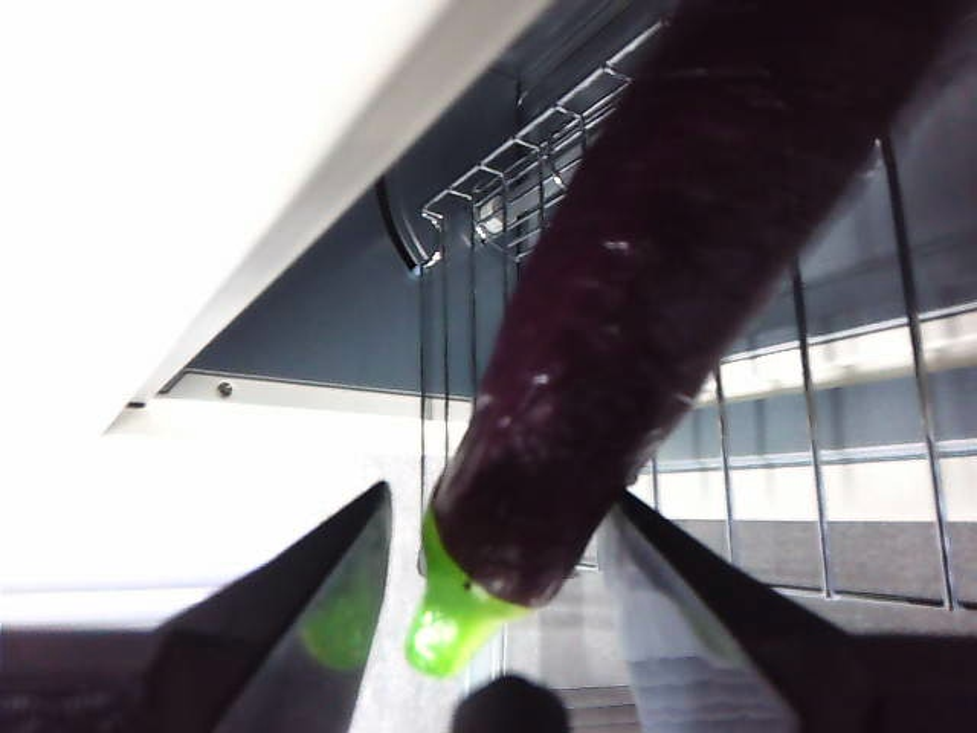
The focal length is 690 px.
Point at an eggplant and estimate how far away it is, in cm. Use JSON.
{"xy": [757, 106], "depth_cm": 9.5}
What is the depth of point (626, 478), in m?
0.112
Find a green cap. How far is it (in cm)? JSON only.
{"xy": [460, 614], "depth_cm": 11.8}
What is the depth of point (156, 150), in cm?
10.3
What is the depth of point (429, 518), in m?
0.119
